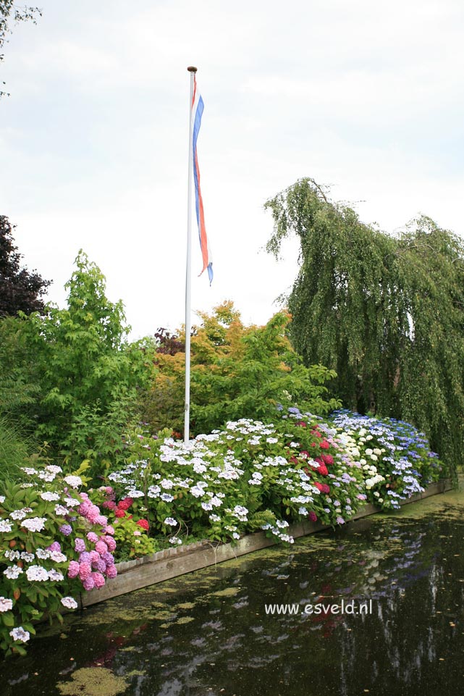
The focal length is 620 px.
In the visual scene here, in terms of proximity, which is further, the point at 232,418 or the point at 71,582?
the point at 232,418

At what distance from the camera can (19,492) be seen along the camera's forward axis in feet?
14.2

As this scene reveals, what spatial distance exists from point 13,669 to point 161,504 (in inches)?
91.0

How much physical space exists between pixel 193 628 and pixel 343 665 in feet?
3.62

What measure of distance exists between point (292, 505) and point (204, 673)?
3428 millimetres

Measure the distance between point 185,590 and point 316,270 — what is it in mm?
7759

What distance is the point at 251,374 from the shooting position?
28.7ft

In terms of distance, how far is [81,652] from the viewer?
12.9 ft

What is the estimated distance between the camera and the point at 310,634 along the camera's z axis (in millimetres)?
4289

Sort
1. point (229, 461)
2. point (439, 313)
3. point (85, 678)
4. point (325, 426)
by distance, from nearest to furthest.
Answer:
point (85, 678) < point (229, 461) < point (325, 426) < point (439, 313)

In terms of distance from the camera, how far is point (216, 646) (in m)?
4.02

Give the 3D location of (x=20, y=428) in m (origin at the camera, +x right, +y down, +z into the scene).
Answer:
(-2.26, 0.86, 6.58)

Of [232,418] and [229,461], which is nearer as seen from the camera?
[229,461]

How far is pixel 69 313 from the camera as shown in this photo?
7.18 metres

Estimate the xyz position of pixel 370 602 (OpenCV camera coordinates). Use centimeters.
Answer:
(111, 205, 495)

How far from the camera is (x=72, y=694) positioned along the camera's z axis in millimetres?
3375

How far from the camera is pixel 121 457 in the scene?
627 centimetres

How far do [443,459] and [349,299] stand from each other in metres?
3.32

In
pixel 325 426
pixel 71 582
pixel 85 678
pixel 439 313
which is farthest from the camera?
pixel 439 313

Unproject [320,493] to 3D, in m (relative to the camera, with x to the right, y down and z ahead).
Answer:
(1.07, 1.77, 7.47)

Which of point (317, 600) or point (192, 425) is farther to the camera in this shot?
point (192, 425)

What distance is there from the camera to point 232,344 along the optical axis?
34.2ft

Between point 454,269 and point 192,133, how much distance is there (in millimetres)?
6222
